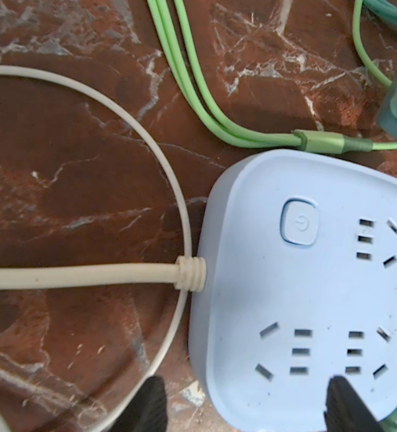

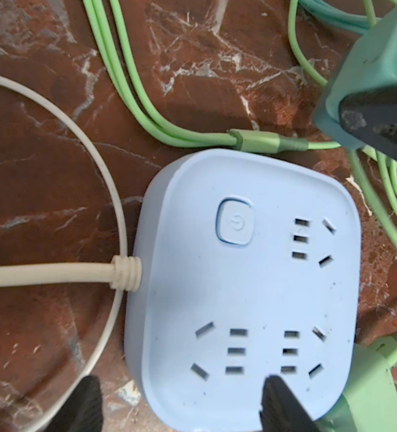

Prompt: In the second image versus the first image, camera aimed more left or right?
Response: right

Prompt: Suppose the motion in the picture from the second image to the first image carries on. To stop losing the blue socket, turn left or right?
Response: right

